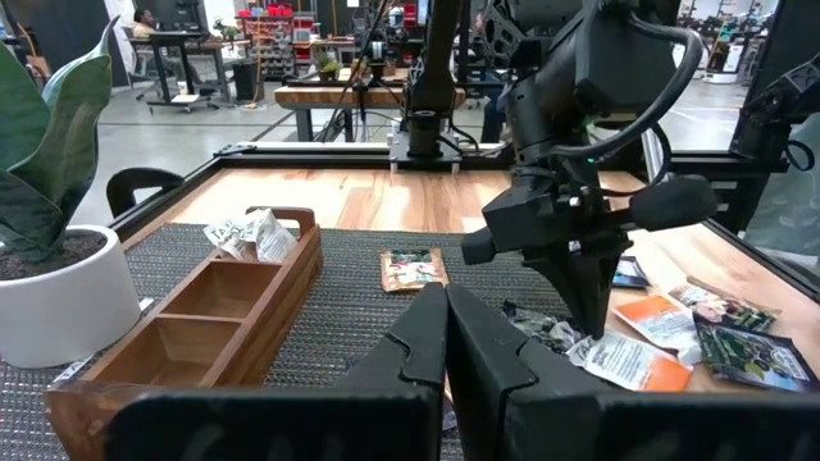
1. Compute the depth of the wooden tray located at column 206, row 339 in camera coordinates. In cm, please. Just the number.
30.7
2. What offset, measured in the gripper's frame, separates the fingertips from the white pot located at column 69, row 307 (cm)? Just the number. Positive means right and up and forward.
(-26.3, -9.8, 16.8)
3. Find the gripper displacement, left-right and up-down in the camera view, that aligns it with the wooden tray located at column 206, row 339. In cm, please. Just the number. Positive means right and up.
(-16.4, -12.3)
